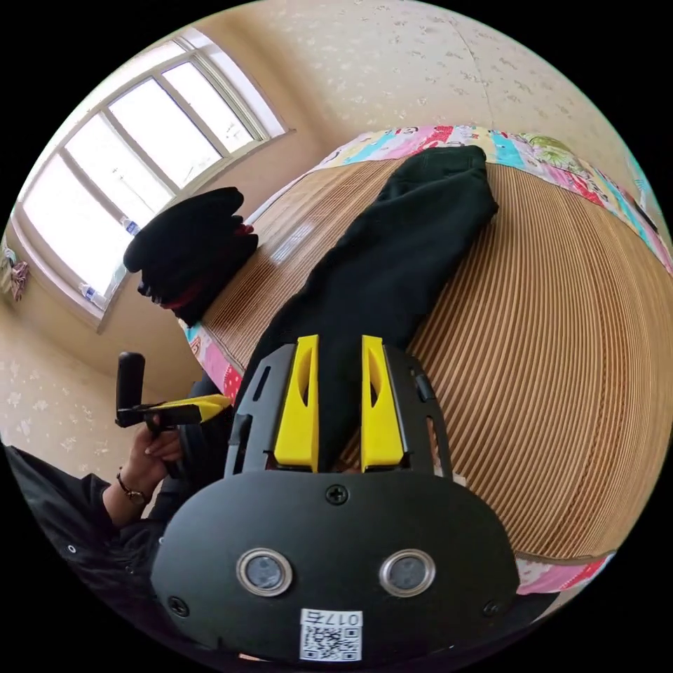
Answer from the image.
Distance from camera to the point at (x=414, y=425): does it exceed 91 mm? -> no
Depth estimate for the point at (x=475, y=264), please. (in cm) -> The depth is 17.0 cm.
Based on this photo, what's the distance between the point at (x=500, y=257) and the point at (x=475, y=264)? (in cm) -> Best guess: 3.7 cm.
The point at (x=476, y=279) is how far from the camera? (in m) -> It's about 0.163 m away.
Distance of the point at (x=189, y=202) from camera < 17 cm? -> no
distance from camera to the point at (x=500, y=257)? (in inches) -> The depth is 6.3 in.
